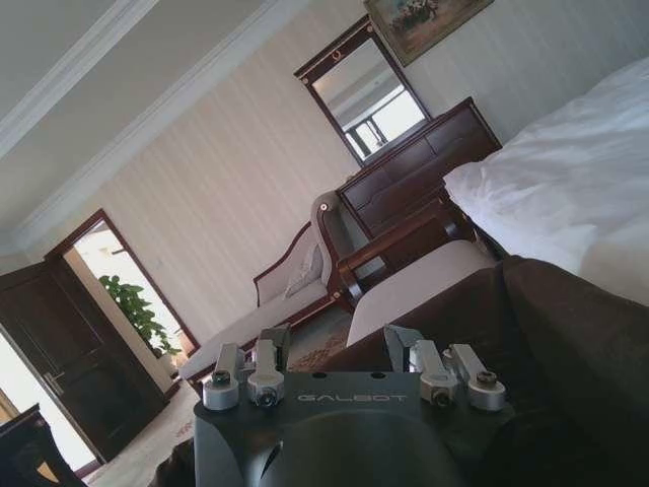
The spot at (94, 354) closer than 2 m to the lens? nope
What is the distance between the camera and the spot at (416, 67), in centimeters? 317.5
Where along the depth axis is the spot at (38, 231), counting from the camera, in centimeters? 397.8
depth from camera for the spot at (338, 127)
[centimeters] 330.8
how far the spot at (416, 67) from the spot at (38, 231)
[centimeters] 393.0
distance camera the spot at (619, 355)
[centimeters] 19.7
